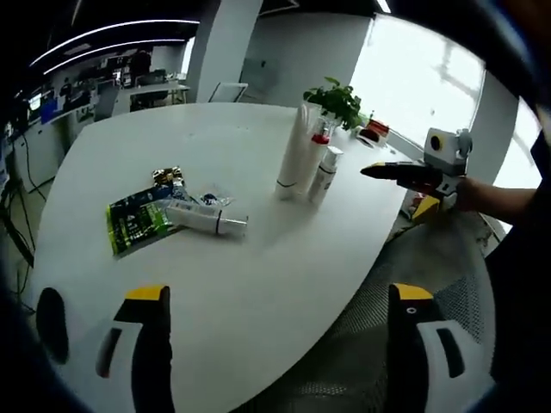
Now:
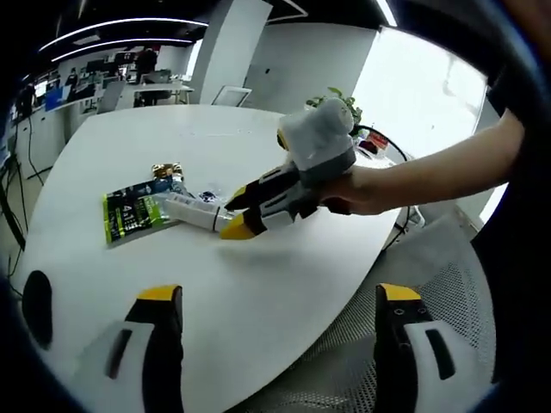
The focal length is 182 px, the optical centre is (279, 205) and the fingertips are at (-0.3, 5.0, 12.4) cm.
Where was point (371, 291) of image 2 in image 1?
[379, 280]
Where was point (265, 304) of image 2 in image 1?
[271, 302]
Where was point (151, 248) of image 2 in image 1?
[156, 256]
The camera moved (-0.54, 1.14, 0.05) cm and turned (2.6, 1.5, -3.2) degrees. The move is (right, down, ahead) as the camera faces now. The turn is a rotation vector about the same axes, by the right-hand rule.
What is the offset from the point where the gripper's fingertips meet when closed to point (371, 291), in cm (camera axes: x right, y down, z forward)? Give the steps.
Same point in image 1: (379, 280)
Lens distortion: too large to triangulate
Estimated depth ≈ 24.9 cm
Right of the camera ≈ 15.2 cm
Down from the camera ≈ 14.1 cm
Offset = (right, down, depth) − fingertips = (15.2, 14.1, 24.9) − (-0.3, 5.0, 12.4) = (15.5, 9.1, 12.5) cm
Between the fingers? no
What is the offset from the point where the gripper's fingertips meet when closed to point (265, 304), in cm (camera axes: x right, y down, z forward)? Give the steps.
Same point in image 1: (271, 302)
Lens distortion: too large to triangulate
Estimated depth ≈ 19.0 cm
Right of the camera ≈ -1.6 cm
Down from the camera ≈ 11.4 cm
Offset = (right, down, depth) − fingertips = (-1.6, 11.4, 19.0) − (-0.3, 5.0, 12.4) = (-1.3, 6.4, 6.6) cm
Between the fingers? no
